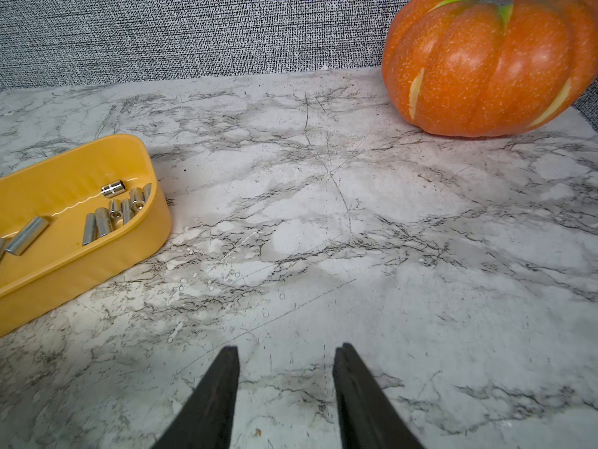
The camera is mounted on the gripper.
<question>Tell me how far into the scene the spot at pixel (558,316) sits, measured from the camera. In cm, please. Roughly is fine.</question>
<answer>About 23 cm.</answer>
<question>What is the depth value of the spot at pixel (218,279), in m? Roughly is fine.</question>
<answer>About 0.27 m.</answer>
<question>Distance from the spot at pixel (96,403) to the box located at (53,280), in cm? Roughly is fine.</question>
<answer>About 11 cm.</answer>
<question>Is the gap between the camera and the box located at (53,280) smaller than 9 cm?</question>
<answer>No.</answer>
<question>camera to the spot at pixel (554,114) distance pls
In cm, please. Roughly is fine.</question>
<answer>About 29 cm.</answer>
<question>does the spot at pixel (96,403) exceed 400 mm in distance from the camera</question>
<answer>No.</answer>
